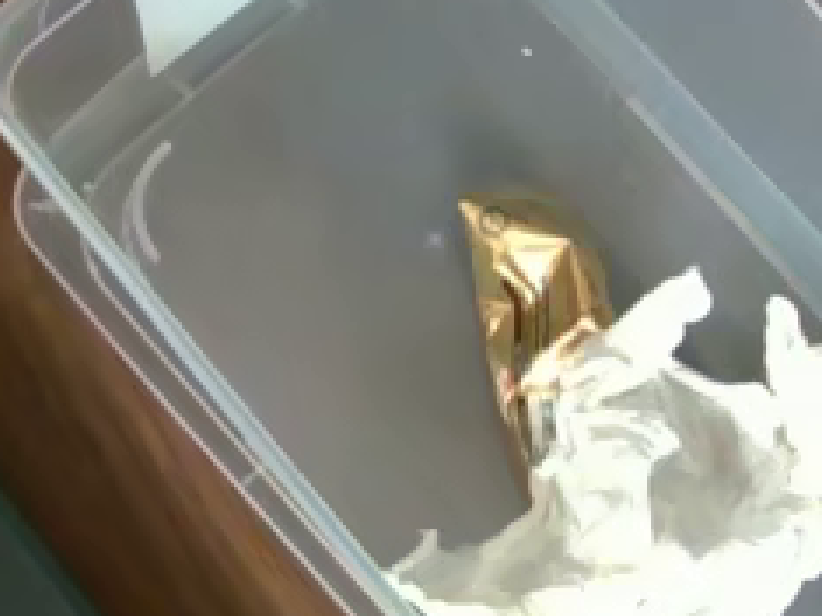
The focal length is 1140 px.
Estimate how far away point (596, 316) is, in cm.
32.5
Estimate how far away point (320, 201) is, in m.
0.360
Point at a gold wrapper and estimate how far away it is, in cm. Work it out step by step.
Location: (536, 267)
Edges: (482, 338), (610, 316)
Size in pixels = sqrt((610 - 482)**2 + (338 - 316)**2) = 130 px
Physical size ~ 3.8 cm
Distance from the camera = focal length * physical size / size in pixels = 1140 * 3.8 / 130 = 33.3 cm
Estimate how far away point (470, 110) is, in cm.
36.7
